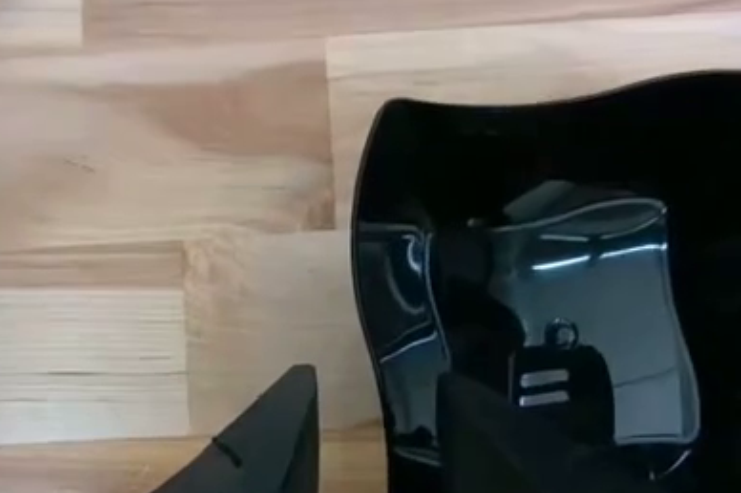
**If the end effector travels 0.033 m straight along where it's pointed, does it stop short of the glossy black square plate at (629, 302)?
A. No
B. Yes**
A

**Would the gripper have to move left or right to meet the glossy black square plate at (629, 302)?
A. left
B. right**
B

